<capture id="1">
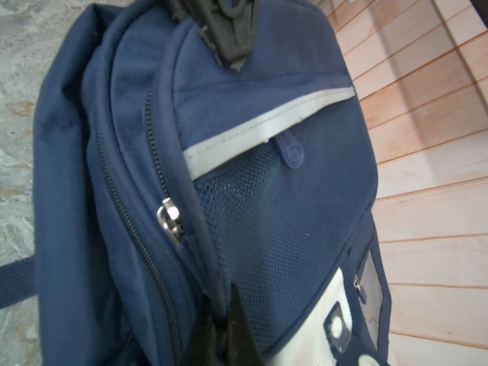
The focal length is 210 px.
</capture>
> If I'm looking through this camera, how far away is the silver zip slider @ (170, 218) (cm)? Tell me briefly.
Depth: 7.2 centimetres.
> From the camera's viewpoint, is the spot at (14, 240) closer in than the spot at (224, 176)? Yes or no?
No
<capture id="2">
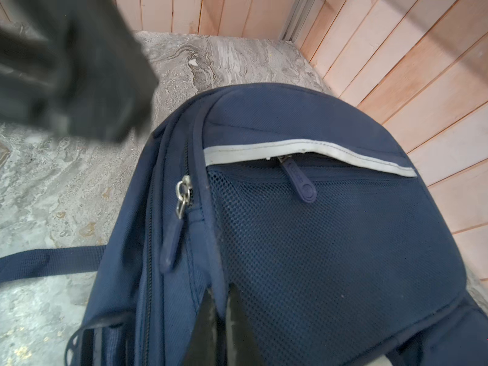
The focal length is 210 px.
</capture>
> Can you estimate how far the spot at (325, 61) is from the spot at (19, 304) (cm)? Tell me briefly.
I'd say 68.0 centimetres.
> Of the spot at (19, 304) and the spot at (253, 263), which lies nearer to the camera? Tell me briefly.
The spot at (253, 263) is the nearer one.
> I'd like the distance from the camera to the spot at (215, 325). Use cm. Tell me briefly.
Roughly 7.3 centimetres from the viewpoint.
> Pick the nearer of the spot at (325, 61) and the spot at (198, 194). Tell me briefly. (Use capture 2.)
Looks like the spot at (198, 194).
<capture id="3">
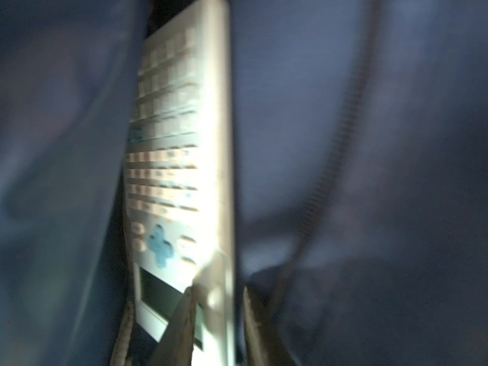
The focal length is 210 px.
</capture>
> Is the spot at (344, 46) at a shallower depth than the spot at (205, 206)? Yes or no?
Yes
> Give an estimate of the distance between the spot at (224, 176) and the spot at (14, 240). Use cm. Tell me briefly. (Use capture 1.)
Around 15.9 centimetres.
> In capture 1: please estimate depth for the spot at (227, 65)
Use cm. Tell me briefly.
8.2 centimetres, roughly.
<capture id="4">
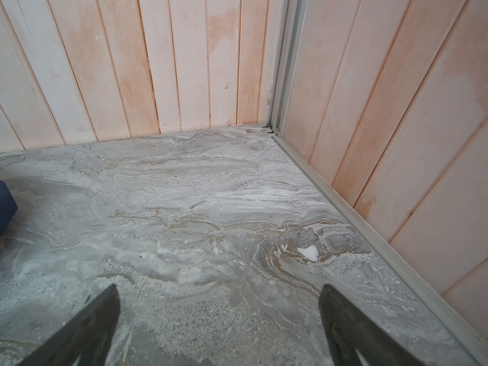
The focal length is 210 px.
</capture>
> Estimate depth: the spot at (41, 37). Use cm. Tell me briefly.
30.4 centimetres.
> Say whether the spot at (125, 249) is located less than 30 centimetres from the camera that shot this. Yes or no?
Yes
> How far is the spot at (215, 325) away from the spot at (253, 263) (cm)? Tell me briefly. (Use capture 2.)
It's about 3.9 centimetres.
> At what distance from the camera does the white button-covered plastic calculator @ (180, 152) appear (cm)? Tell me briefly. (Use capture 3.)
Depth: 10.1 centimetres.
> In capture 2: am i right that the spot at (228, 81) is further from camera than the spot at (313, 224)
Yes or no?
Yes
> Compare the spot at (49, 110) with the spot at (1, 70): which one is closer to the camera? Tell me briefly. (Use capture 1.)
The spot at (49, 110) is nearer.
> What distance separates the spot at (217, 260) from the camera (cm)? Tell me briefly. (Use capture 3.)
Close to 9.7 centimetres.
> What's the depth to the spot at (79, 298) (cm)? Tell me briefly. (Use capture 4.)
About 17.4 centimetres.
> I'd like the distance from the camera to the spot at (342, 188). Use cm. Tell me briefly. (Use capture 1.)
About 17.5 centimetres.
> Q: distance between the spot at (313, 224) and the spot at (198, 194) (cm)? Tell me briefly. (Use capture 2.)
Just about 8.3 centimetres.
